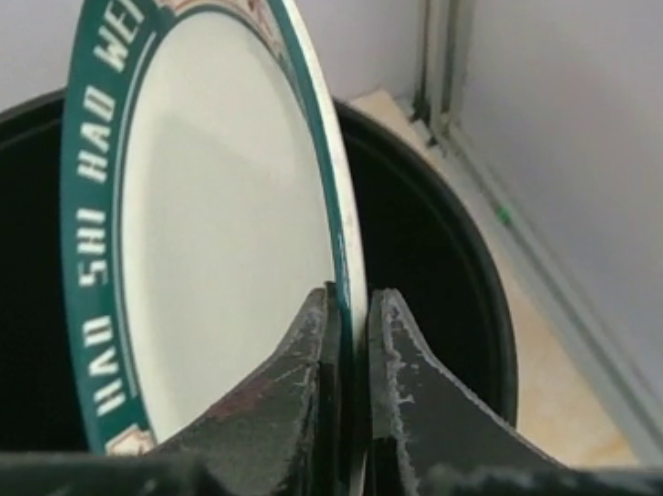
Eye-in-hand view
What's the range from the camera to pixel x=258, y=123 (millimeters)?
206mm
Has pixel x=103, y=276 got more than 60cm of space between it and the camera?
No
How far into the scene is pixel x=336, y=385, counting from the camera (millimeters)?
108mm
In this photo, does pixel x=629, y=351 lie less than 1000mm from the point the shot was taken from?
Yes
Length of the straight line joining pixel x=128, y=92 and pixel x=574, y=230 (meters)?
0.383m
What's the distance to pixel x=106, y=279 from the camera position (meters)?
0.275m
